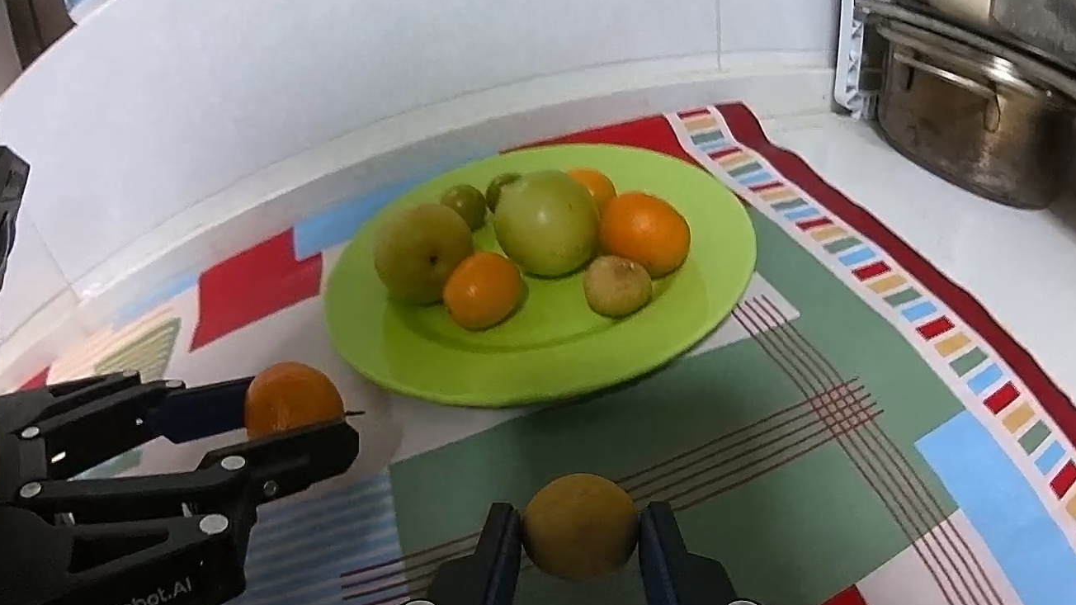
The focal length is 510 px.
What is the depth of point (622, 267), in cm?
20.5
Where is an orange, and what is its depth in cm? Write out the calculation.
Position in the image: (638, 227)
Edge pixels: (604, 210), (687, 254)
Span in pixels = √((687 - 604)² + (254 - 210)²) = 94 px
True span ≈ 4.2 cm
Distance = focal length × true span / span in pixels = 510 × 4.2 / 94 = 22.8 cm
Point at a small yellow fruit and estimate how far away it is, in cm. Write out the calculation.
Position in the image: (578, 528)
Edge pixels: (580, 474), (580, 580)
Span in pixels = 580 - 474 = 106 px
True span ≈ 2.5 cm
Distance = focal length × true span / span in pixels = 510 × 2.5 / 106 = 12.0 cm
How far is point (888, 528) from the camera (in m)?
0.145
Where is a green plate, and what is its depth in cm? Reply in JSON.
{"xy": [555, 350], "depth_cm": 20.1}
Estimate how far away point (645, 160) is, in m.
0.294
